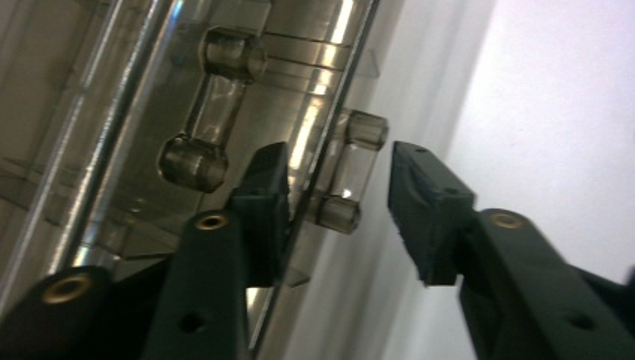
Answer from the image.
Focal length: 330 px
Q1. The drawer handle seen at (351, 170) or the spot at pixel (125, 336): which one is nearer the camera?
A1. the spot at pixel (125, 336)

